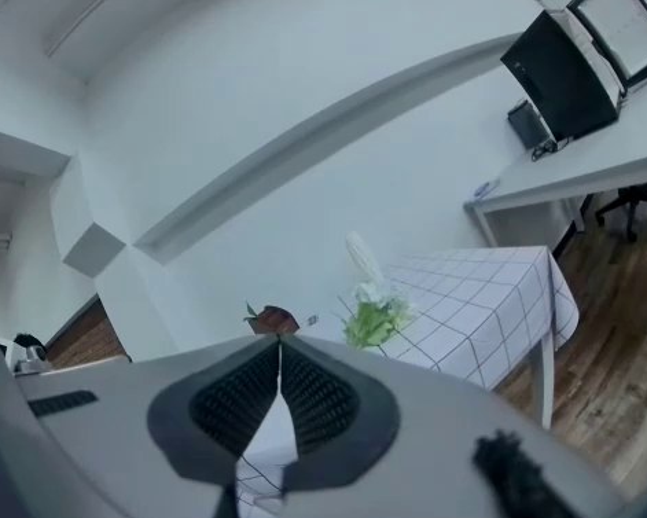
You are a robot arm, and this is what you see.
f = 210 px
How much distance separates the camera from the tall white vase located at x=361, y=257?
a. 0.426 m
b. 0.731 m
b
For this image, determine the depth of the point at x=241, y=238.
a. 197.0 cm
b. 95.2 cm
b
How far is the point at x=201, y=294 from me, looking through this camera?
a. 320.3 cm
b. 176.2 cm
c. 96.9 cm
c
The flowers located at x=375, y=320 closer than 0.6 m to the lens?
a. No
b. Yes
b
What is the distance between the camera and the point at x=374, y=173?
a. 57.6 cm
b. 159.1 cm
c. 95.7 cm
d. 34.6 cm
c
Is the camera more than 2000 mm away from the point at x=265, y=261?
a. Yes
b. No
b
